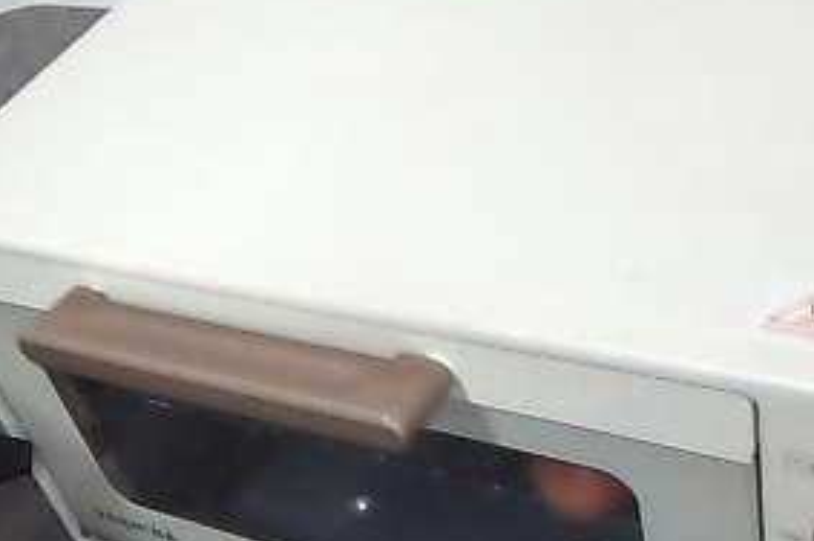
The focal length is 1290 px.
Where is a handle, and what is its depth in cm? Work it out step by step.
Location: (360, 398)
Opposite edges: (225, 410), (241, 331)
Size in pixels = sqrt((241 - 225)^2 + (410 - 331)^2) = 81 px
Real size: about 2.3 cm
Depth = focal length * real size / size in pixels = 1290 * 2.3 / 81 = 36.6 cm
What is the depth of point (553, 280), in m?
0.330
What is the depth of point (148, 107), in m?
0.438
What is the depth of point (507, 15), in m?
0.428
